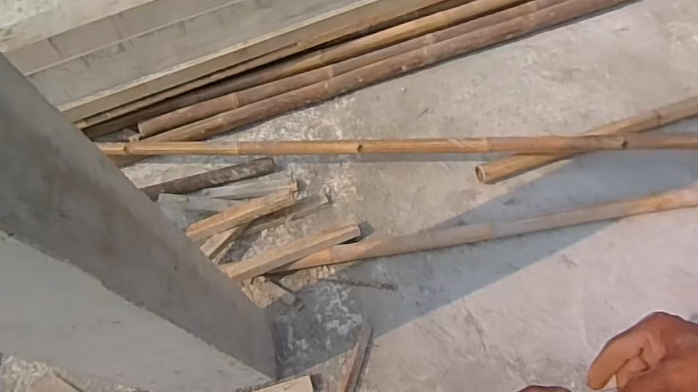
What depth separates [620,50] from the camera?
2075mm

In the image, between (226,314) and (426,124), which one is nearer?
(226,314)

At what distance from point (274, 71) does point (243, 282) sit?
3.060 feet

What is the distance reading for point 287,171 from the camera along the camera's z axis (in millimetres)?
1911

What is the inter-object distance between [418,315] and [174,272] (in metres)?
0.913

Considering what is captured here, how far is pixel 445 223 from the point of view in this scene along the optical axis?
170.6 centimetres

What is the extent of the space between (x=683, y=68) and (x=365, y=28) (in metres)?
1.284

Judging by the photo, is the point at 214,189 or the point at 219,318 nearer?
the point at 219,318

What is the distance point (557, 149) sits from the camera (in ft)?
5.636

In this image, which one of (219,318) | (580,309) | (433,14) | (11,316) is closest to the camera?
(11,316)

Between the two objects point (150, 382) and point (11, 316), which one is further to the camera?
point (150, 382)

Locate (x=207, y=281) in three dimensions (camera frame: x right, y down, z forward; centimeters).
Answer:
(-31.7, 19.2, 106.8)

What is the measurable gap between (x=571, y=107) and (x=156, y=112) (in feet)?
5.471

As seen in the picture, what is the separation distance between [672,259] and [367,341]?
1.027 metres

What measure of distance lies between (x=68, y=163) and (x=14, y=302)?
8.02 inches

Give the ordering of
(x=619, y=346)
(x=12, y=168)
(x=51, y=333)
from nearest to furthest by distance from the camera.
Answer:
1. (x=619, y=346)
2. (x=12, y=168)
3. (x=51, y=333)

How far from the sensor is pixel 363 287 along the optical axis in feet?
5.377

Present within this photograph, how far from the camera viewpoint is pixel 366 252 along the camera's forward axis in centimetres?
167.9

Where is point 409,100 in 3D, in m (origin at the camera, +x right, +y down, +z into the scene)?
(0.245, -0.388, 2.019)

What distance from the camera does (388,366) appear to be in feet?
4.946

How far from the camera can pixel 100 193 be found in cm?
68.4

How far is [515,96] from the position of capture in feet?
6.517

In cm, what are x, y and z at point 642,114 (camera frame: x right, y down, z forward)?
(108.7, -29.9, 183.5)
